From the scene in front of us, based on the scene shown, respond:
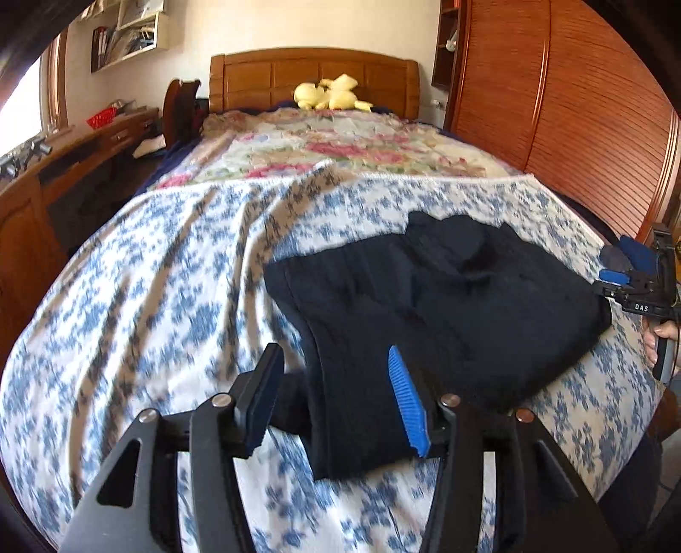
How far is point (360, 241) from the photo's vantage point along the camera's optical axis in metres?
0.375

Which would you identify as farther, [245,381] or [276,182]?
[276,182]

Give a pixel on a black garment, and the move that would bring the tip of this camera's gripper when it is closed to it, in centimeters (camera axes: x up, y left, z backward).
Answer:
(447, 289), offset (2.6, -14.0, -18.3)

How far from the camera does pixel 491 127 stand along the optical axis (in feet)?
3.524

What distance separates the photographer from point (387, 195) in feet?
1.891

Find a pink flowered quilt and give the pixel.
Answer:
(341, 149)

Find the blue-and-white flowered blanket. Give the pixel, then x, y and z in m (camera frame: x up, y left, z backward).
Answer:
[149,298], at (-0.021, 0.255, -0.287)

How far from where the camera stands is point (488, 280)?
0.313 metres

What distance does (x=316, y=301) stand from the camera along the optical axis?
27.7 cm

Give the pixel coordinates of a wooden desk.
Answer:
(85,145)

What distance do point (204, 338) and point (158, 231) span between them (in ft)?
0.968

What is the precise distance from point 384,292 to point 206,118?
1462 mm

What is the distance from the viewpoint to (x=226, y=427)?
65 millimetres

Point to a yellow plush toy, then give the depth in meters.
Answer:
(332, 96), 1.295 meters

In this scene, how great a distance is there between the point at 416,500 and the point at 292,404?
0.429 feet

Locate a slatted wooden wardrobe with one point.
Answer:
(575, 128)

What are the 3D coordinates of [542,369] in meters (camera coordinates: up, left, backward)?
(-0.089, -0.212, -0.198)

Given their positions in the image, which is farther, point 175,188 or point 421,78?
point 421,78

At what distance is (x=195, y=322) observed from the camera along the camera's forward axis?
276mm

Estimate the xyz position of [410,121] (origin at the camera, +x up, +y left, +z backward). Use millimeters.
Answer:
(1135, -506, -1530)

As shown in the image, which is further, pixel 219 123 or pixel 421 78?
pixel 421 78

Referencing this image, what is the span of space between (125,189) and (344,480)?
1.196 meters

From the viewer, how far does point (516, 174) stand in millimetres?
729
